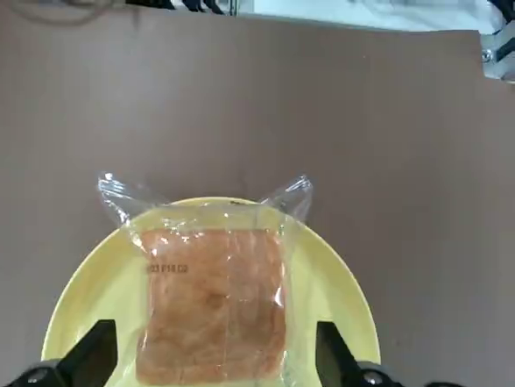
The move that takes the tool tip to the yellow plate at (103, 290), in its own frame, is 2.8 inches left, 0.0 inches up and 1.8 inches forward.
